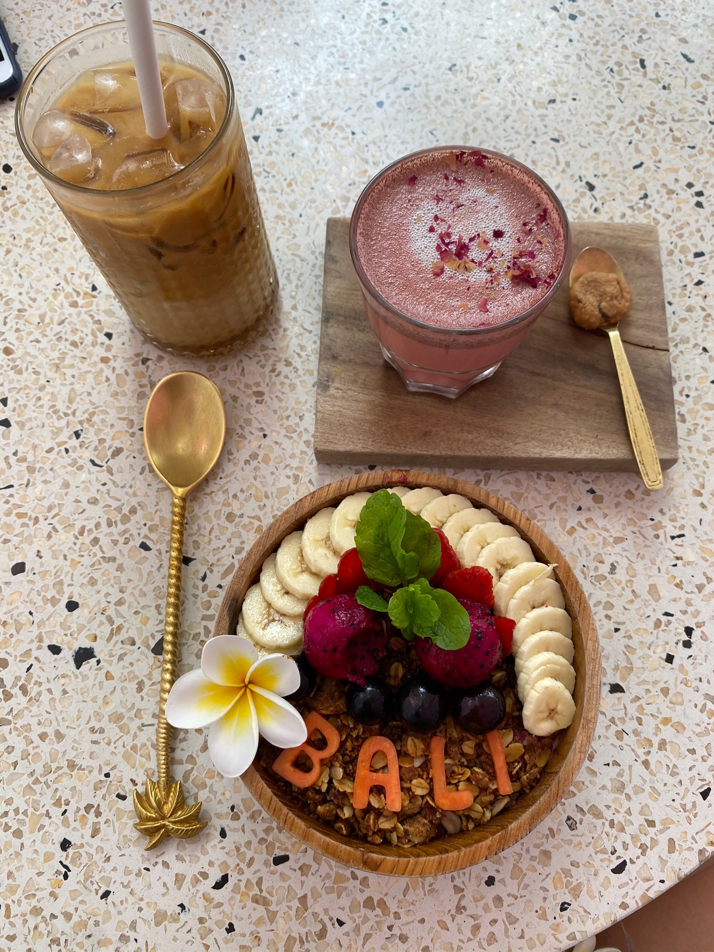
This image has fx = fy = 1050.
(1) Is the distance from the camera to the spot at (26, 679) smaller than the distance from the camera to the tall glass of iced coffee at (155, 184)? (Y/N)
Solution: N.
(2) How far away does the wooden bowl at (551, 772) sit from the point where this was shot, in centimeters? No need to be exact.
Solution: 36 centimeters.
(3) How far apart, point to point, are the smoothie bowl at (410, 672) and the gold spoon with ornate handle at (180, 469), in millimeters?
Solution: 126 millimeters.
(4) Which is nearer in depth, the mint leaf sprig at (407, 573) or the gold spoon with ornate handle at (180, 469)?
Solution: The mint leaf sprig.
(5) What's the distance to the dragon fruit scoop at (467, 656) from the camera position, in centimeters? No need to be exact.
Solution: 35 centimeters.
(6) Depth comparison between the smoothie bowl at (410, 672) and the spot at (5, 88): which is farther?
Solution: The spot at (5, 88).
